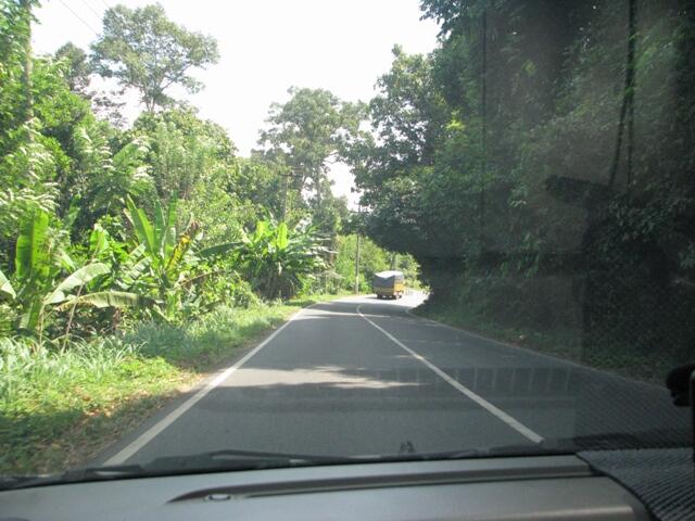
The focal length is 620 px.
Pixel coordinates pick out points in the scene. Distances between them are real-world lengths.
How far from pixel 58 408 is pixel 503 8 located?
36.8 ft

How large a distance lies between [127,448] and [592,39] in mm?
11556

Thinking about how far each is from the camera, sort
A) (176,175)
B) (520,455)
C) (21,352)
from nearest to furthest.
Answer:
(520,455) → (21,352) → (176,175)

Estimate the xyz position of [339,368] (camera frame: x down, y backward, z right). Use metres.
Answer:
(1.83, -10.58, -0.14)

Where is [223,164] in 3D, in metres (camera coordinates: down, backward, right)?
(-4.64, -30.16, -6.00)

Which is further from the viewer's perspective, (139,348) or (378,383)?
(139,348)

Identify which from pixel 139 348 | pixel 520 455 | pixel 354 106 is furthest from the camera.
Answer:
pixel 354 106

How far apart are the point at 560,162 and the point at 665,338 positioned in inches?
149

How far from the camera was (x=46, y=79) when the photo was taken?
11625mm

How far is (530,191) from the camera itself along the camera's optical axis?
13266 millimetres

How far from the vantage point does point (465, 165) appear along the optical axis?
20.1 meters

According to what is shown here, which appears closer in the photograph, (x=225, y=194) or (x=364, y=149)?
(x=225, y=194)

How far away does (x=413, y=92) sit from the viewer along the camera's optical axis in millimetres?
35438

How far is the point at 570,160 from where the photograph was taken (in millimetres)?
11562

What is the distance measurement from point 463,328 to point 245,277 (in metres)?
13.4

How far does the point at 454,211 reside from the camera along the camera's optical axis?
2130cm

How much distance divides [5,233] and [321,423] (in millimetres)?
8200

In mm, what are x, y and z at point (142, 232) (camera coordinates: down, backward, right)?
(-653, -14734, -4827)

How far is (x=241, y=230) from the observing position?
1133 inches

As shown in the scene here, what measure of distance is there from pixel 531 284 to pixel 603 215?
601 cm

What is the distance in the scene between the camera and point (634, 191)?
10828 mm

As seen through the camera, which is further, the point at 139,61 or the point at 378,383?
the point at 139,61

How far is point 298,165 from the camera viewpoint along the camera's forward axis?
186 feet
